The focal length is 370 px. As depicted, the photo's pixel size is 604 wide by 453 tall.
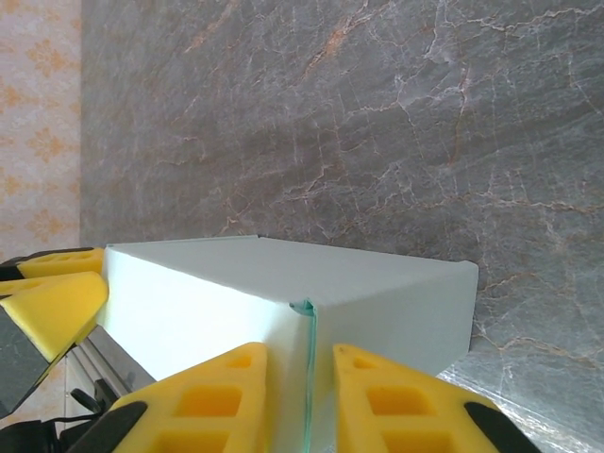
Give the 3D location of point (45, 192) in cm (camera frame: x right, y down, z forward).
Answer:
(-45.6, -5.5, 64.1)

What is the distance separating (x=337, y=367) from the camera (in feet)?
0.26

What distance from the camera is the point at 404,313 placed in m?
0.12

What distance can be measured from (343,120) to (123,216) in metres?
0.36

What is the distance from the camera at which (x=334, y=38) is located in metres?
0.21

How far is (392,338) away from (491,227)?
7.3cm

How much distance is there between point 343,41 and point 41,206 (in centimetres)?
65.4

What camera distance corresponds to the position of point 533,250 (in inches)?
5.60

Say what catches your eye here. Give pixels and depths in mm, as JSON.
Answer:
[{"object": "box", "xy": [217, 302], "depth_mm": 111}]

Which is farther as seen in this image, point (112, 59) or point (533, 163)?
point (112, 59)

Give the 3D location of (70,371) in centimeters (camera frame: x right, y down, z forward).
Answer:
(-44.0, 27.7, 68.3)

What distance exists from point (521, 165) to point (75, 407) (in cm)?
75.8

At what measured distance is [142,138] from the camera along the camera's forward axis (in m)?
0.41

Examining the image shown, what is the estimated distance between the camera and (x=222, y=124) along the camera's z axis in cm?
29.5

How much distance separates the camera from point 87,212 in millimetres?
578

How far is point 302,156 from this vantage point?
0.23m

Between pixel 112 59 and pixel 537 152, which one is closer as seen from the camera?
pixel 537 152

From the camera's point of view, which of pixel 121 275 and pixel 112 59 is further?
pixel 112 59
